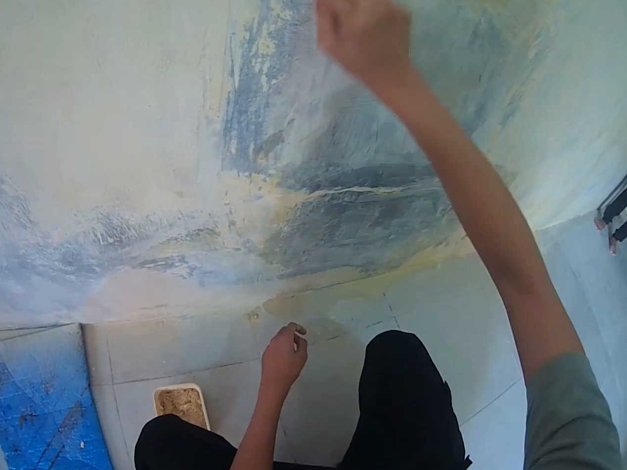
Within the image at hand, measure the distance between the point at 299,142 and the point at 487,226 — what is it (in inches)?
10.07

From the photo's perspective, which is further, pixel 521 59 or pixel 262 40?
pixel 521 59

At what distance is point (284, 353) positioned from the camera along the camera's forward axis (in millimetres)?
495

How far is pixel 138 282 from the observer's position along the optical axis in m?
0.567

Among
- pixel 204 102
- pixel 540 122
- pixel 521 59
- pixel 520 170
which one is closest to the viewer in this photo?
pixel 204 102

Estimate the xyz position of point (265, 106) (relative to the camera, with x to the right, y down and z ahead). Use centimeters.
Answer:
(-5.4, -14.9, 32.9)

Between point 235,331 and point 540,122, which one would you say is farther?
point 235,331

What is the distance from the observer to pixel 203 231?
1.591 feet

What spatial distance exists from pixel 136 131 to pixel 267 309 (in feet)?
1.995

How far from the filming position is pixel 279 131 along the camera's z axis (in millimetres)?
368

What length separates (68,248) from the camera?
391 millimetres

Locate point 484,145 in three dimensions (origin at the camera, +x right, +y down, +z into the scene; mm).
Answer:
(341, -176, 515)

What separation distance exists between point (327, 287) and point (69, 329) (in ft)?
2.458

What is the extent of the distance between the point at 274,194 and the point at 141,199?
0.665 ft

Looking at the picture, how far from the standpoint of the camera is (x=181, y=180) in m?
0.376

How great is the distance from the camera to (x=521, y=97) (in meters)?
0.428

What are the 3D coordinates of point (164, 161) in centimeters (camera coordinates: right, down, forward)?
(-18.4, -9.3, 34.0)

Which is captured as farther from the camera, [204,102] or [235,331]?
[235,331]

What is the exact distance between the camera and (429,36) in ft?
0.969

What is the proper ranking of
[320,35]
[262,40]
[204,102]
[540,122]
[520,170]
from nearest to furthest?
[320,35], [262,40], [204,102], [540,122], [520,170]

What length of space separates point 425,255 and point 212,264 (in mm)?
637

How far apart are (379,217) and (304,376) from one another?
43.5 centimetres

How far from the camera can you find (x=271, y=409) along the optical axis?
1.375 ft
